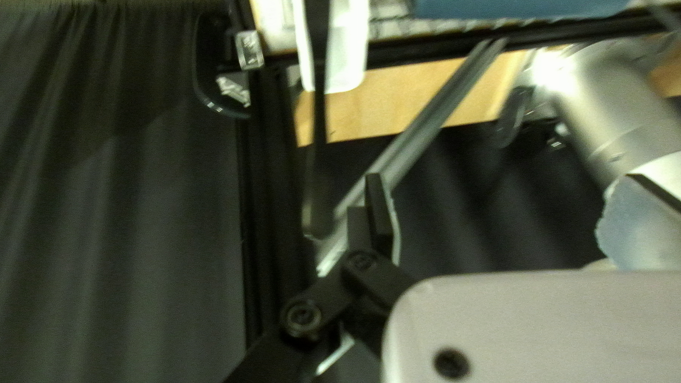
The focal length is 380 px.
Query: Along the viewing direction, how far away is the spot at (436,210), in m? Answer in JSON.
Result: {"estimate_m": 0.634}
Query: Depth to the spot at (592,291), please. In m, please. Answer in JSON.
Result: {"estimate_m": 0.080}
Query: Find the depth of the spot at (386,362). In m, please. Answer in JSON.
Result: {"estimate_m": 0.074}
